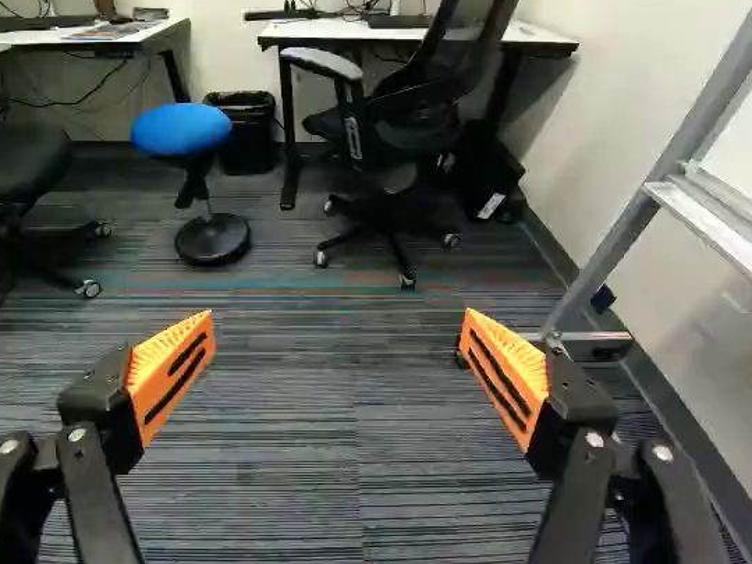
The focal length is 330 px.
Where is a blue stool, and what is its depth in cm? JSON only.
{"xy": [180, 132], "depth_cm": 103.3}
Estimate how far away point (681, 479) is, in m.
0.09
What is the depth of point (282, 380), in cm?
103.6
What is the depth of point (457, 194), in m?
1.86
